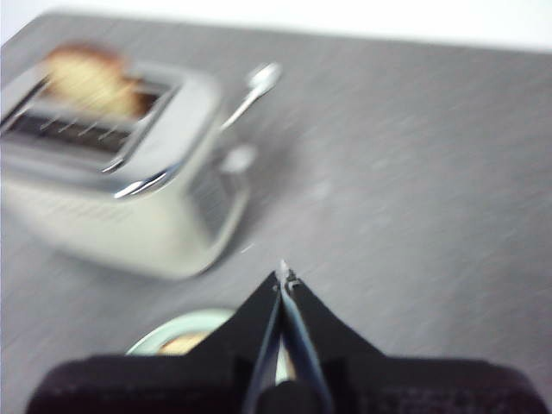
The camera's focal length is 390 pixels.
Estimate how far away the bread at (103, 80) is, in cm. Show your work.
True size: about 9.5 cm
Opposite edges: (44, 66), (136, 89)
Apparent size = sqrt((136 - 44)^2 + (89 - 66)^2) = 95 px
Depth = focal length * true size / apparent size = 390 * 9.5 / 95 = 39.0 cm
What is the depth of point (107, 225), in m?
0.383
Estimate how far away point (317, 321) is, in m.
0.094
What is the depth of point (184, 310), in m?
0.450
